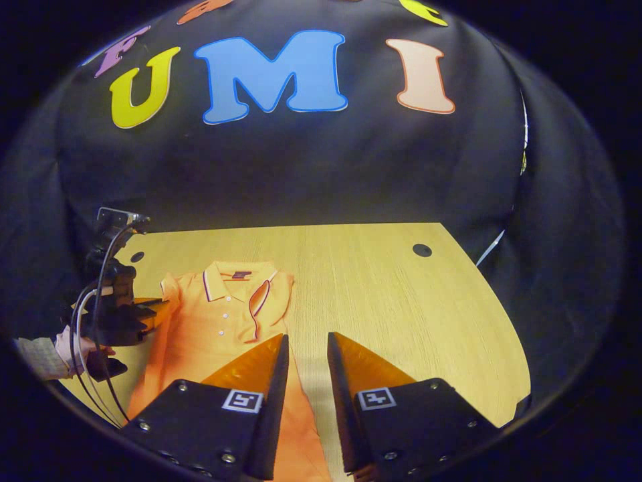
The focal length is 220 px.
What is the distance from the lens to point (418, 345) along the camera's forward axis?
295 mm

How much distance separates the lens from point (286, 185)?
22.32 inches

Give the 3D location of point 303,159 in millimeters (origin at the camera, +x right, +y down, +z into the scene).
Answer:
(-44, -240, 522)

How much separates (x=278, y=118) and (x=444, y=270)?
583 mm

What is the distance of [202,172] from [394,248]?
58.1 cm

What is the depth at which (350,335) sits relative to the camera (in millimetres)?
326

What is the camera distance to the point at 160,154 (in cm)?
45.2

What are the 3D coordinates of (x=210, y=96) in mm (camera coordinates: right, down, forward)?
(-272, -428, 376)

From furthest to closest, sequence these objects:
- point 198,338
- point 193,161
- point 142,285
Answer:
1. point 193,161
2. point 142,285
3. point 198,338

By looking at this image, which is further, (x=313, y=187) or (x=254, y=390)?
(x=313, y=187)

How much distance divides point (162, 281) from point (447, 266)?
70.2cm

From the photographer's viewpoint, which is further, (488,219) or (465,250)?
(465,250)

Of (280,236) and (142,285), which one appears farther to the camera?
(280,236)

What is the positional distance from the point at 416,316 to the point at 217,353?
1.177 feet

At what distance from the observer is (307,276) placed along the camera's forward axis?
462mm

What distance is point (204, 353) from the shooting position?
0.270 metres

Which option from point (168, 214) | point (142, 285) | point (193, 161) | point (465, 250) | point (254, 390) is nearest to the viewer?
point (254, 390)

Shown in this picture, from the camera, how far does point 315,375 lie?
10.21 inches

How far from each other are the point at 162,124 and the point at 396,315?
0.793 m

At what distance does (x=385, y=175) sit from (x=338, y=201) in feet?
0.518

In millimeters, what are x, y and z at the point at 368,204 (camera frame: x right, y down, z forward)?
(141, -121, 611)

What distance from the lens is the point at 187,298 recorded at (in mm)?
381

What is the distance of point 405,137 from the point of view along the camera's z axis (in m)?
0.479
